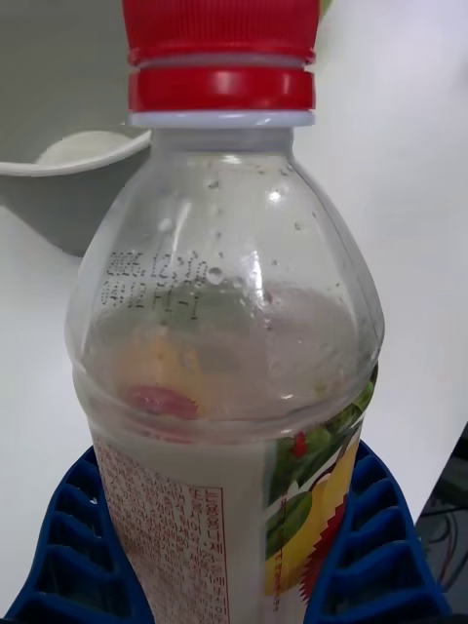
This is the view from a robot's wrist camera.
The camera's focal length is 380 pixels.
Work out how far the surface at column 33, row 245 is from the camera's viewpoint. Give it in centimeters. 40.9 cm
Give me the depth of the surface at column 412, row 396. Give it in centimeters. 44.9 cm
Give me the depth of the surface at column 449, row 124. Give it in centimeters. 52.5 cm
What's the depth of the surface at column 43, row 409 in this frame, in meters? 0.383 m
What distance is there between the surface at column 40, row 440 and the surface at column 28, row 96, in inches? 13.1 in
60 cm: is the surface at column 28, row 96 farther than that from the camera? No
